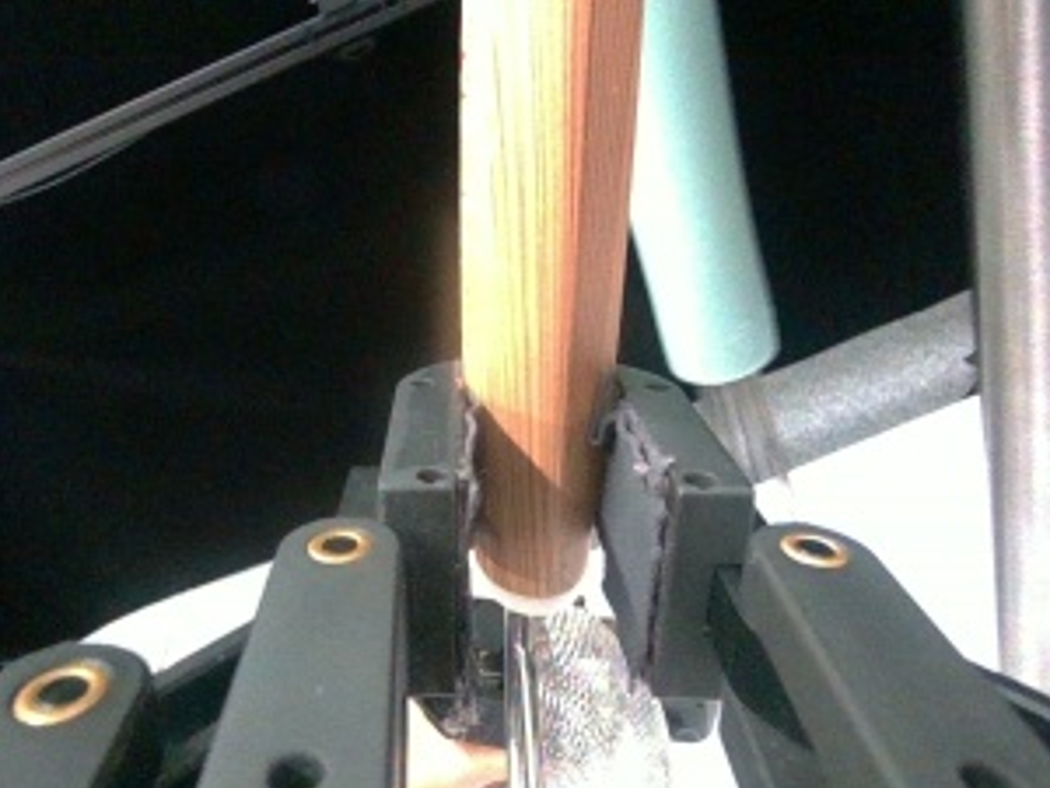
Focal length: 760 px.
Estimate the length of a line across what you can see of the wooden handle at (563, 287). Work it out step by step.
Physical size ≈ 2.0 cm
Edges: (463, 287), (621, 287)
Size in the image = 621 - 463 = 158 px
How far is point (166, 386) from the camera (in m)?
1.187
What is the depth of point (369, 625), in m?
0.063
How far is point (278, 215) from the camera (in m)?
1.073
